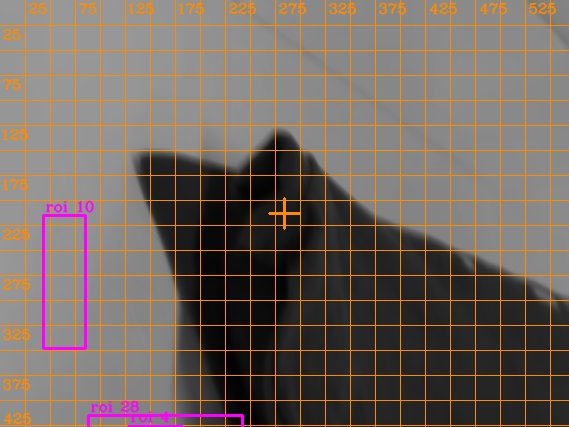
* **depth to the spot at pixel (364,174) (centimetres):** 33
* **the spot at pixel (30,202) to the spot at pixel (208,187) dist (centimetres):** 7
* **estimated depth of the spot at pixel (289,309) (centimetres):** 21
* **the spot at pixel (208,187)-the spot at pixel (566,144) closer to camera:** spot at pixel (208,187)
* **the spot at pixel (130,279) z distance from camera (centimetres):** 19
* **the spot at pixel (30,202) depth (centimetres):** 17
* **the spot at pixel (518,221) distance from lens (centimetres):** 47
